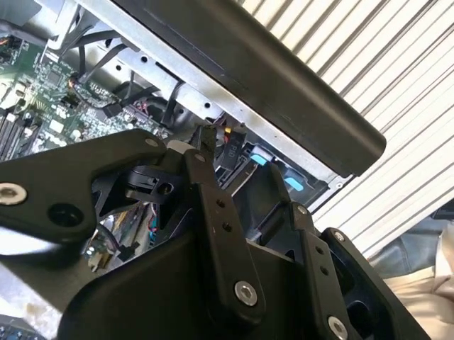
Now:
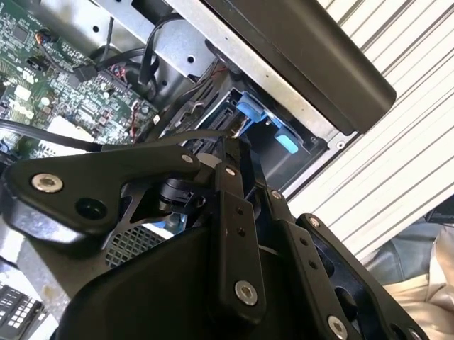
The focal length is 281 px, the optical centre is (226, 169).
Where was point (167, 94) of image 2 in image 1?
[183, 120]
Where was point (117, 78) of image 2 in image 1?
[139, 111]
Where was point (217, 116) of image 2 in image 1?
[234, 161]
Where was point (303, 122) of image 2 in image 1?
[306, 169]
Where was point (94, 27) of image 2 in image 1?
[117, 67]
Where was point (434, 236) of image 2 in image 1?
[441, 229]
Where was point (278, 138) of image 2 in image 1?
[286, 180]
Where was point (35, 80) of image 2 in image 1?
[67, 115]
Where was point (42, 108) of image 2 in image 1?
[74, 139]
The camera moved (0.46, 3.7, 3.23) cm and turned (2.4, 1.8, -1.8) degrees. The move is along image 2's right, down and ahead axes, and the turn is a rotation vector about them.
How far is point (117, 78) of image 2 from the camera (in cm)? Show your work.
In image 1: (139, 111)
Lens distortion: small
With the camera's turn undone = (139, 111) rotated by (-2.4, -1.8, 1.8) degrees = (132, 120)
Shift in y = 120 − 78 = 42 px
Pixels from centre = 120 − 169 = -49 px
Depth = (focal length × move down − pixels from centre × move ahead) / shift = (281 × 3.7 − (-49) × 3.23) / 42 = (1039.7 − (-158.27)) / 42 = 1197.97 / 42 = 28.5 cm
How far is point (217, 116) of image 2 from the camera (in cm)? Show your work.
In image 1: (234, 161)
Lens distortion: small
With the camera's turn undone = (234, 161) rotated by (-2.4, -1.8, 1.8) degrees = (225, 173)
Shift in y = 173 − 116 = 57 px
Pixels from centre = 173 − 169 = 4 px
Depth = (focal length × move down − pixels from centre × move ahead) / shift = (281 × 3.7 − 4 × 3.23) / 57 = (1039.7 − 12.92) / 57 = 1026.78 / 57 = 18.0 cm
